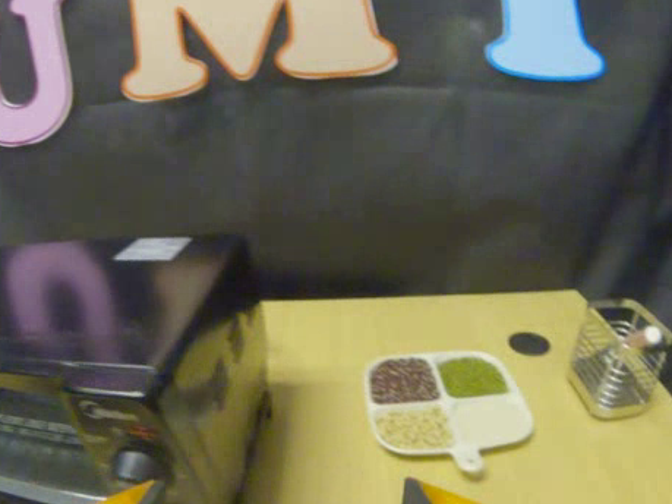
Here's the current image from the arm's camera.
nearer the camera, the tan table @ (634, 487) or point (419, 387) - The tan table @ (634, 487)
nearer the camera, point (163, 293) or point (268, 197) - Point (163, 293)
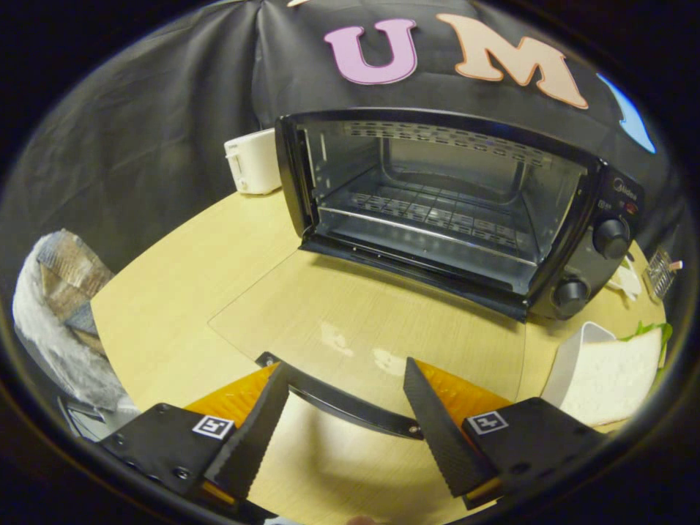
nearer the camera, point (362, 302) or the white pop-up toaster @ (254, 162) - Point (362, 302)
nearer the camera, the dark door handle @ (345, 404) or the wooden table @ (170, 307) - The dark door handle
